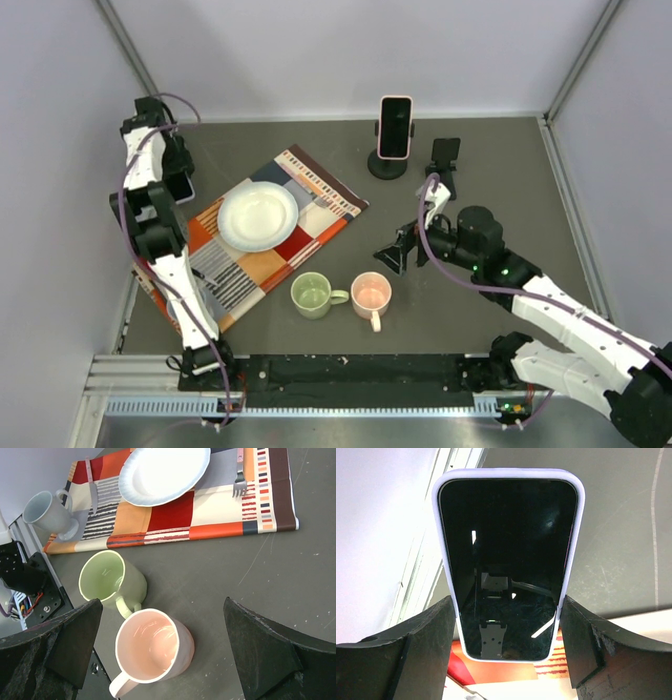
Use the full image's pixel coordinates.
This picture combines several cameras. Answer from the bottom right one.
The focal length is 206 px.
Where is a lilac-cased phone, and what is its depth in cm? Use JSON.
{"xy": [506, 547], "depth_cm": 11.7}
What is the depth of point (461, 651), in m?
0.257
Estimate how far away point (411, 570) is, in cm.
28.4
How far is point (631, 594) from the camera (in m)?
0.202
